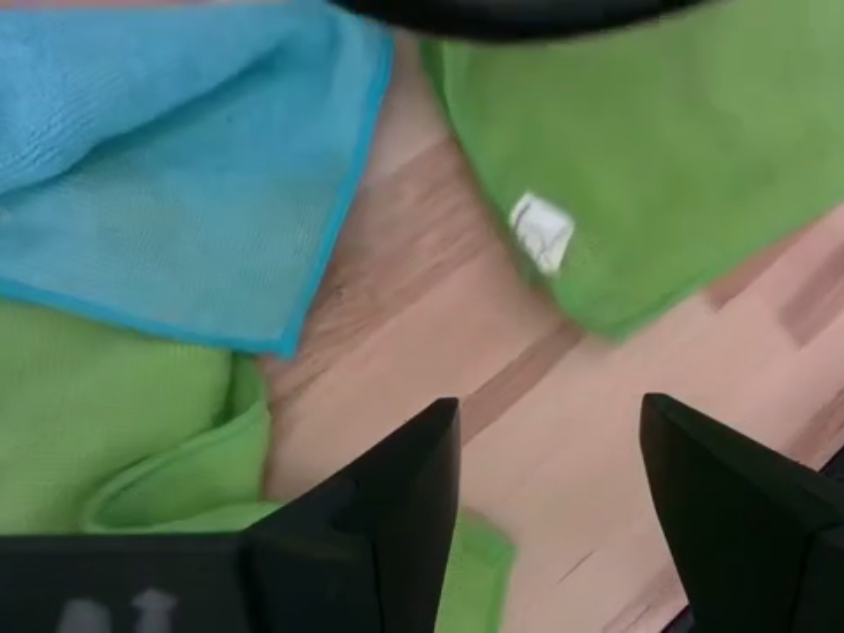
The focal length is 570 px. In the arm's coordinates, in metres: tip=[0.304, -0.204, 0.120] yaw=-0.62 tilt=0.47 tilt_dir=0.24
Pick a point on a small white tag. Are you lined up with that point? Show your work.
Small white tag: pixel (544, 225)
Going straight down, the gripper lands at: (425, 372)
Error right in the image ≈ 0.049 m
Error up in the image ≈ 0.059 m
Image right, in the arm's axes = (cos(yaw), sin(yaw)) = (cos(-0.62), sin(-0.62)) = (0.814, -0.581)
Image up, in the arm's axes = (-sin(yaw), cos(yaw)) = (0.581, 0.814)
Move = error right × image right + error up × image up = 0.049 × (0.814, -0.581) + 0.059 × (0.581, 0.814) = (0.074, 0.020) m
Goal = tip + move = (0.304, -0.204) + (0.074, 0.020) = (0.378, -0.184) m
Length of the move = √(0.074² + 0.020²) = 0.077 m
Lined up (within 0.02 m)? 0.077 ≥ 0.02, so no
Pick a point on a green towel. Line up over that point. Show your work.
Green towel: pixel (684, 130)
Going straight down, the gripper lands at: (425, 372)
Error right in the image ≈ 0.117 m
Error up in the image ≈ 0.106 m
Image right, in the arm's axes = (cos(yaw), sin(yaw)) = (cos(-0.62), sin(-0.62)) = (0.814, -0.581)
Image up, in the arm's axes = (-sin(yaw), cos(yaw)) = (0.581, 0.814)
Move = error right × image right + error up × image up = 0.117 × (0.814, -0.581) + 0.106 × (0.581, 0.814) = (0.157, 0.018) m
Goal = tip + move = (0.304, -0.204) + (0.157, 0.018) = (0.461, -0.186) m
Length of the move = √(0.157² + 0.018²) = 0.158 m
Lined up before the move (within 0.02 m)? 0.158 ≥ 0.02, so no
